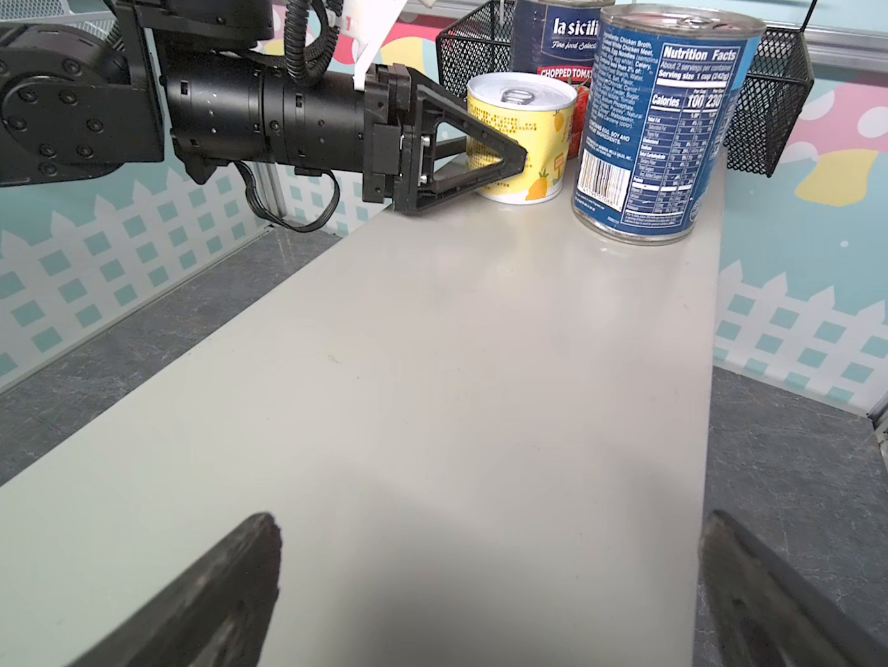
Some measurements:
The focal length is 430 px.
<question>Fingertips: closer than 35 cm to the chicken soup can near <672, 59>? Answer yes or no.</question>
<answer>yes</answer>
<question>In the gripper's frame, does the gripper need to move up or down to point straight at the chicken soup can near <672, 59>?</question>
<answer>up</answer>
